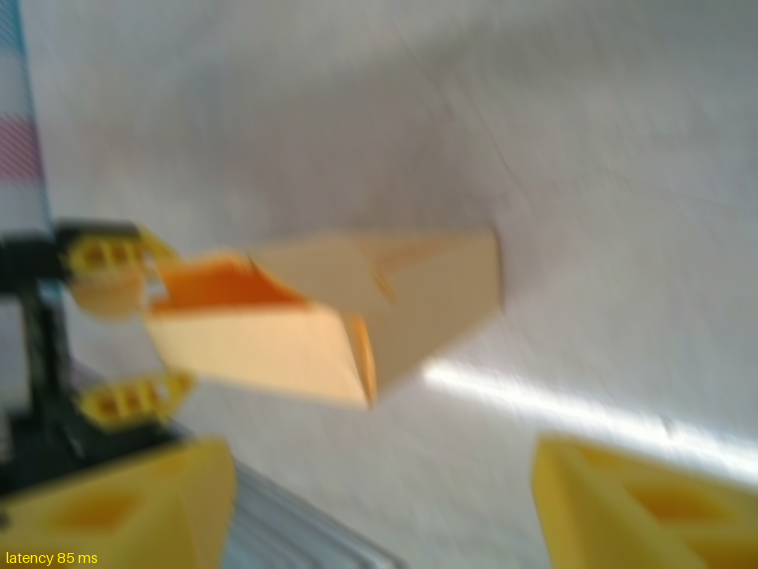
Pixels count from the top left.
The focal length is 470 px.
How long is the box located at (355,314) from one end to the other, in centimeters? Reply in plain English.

About 17.1 centimeters, I think.

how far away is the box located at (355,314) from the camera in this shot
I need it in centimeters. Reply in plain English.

Roughly 13.7 centimeters from the viewpoint.

